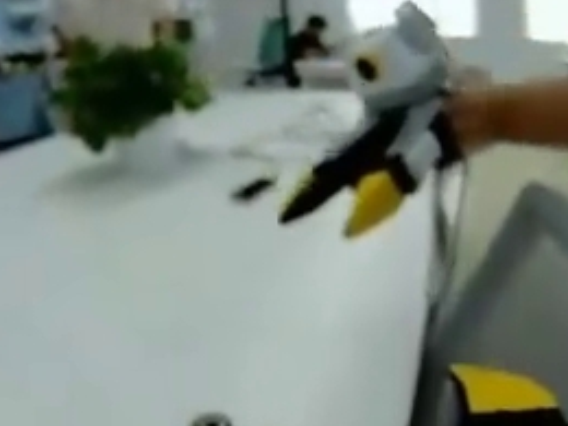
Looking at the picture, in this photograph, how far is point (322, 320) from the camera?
0.493 meters

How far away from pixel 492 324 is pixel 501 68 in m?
5.056

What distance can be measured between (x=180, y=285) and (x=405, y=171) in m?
0.336

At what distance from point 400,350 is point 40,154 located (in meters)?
1.131

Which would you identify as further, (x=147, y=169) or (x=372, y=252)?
(x=147, y=169)

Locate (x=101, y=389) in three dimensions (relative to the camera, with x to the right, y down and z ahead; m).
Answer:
(-0.157, 0.166, 0.379)

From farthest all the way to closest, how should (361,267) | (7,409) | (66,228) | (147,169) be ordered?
(147,169)
(66,228)
(361,267)
(7,409)

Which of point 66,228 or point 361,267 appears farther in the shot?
point 66,228

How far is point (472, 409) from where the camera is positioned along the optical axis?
0.314 feet

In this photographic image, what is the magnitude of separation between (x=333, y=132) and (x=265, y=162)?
330 millimetres

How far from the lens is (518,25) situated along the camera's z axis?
4.359 metres

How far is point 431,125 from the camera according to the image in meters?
0.344

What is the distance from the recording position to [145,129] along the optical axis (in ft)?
3.061

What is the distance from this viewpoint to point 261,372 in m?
0.415

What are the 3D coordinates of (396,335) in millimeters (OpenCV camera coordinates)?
(119, 126, 463)

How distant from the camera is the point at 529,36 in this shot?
14.293 ft

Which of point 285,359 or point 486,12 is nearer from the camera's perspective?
point 285,359

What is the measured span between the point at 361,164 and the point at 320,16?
4609 mm

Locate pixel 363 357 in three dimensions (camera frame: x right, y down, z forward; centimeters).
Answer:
(8.1, 13.8, 43.2)

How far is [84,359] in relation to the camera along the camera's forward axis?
417 mm

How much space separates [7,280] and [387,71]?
53.4 cm

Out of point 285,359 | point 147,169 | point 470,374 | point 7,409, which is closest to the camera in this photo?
point 470,374

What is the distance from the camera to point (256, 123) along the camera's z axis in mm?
1433
